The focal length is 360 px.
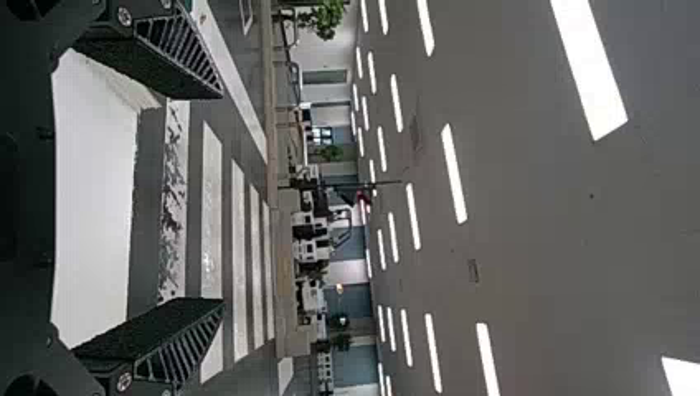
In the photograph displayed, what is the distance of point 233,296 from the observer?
3.855 meters

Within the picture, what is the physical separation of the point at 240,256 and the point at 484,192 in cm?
286.2

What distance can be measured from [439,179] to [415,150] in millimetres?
1415

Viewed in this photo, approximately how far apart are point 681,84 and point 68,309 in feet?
7.279

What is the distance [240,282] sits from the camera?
4155mm

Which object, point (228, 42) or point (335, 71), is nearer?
point (228, 42)

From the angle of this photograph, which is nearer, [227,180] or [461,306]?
[227,180]

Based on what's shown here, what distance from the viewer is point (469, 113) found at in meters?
3.967

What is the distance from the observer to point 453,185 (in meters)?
4.521

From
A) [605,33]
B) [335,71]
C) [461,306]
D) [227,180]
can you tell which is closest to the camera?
[605,33]

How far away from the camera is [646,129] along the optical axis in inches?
69.29

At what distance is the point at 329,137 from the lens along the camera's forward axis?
563.74 inches

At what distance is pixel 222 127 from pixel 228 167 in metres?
0.452

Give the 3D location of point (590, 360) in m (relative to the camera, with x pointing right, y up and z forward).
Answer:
(1.531, -1.073, 2.319)

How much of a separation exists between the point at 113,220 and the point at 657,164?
85.92 inches

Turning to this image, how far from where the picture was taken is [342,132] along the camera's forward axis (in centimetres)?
1429.9

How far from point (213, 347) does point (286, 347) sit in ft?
11.052

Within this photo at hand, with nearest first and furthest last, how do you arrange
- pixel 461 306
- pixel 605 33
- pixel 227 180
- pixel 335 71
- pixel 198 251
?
pixel 605 33, pixel 198 251, pixel 227 180, pixel 461 306, pixel 335 71

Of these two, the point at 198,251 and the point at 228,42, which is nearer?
the point at 198,251

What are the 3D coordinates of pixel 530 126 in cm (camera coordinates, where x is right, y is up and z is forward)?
(137.5, 55.3, 280.5)

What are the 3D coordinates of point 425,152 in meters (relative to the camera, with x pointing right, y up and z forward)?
(1.120, 0.709, 5.795)

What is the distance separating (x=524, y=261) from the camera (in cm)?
305.4

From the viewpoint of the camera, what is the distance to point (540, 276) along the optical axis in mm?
2825
